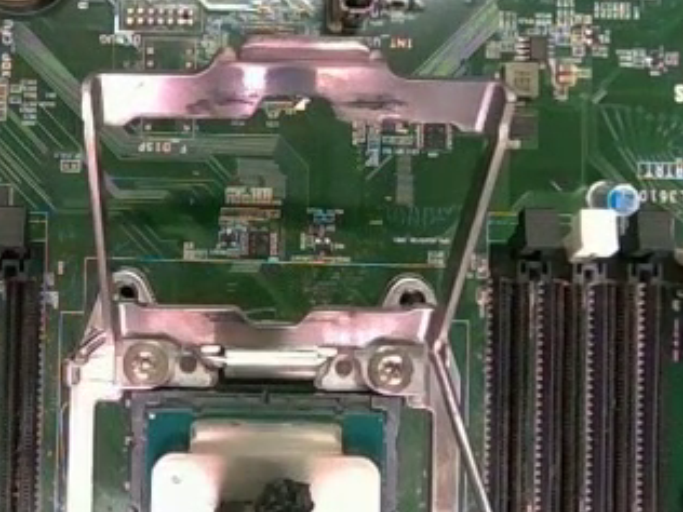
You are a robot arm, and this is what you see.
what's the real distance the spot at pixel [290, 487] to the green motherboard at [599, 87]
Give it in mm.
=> Around 100 millimetres.
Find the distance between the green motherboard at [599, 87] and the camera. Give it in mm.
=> 180 millimetres or so.
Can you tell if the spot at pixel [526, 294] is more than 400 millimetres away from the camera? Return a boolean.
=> False
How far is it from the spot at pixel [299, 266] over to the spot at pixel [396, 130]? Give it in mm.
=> My estimate is 33 millimetres.
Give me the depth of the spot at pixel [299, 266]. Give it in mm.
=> Looks like 172 millimetres.
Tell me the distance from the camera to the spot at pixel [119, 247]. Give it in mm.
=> Estimated at 166 millimetres.
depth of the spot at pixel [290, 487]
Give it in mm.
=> Its depth is about 161 millimetres.
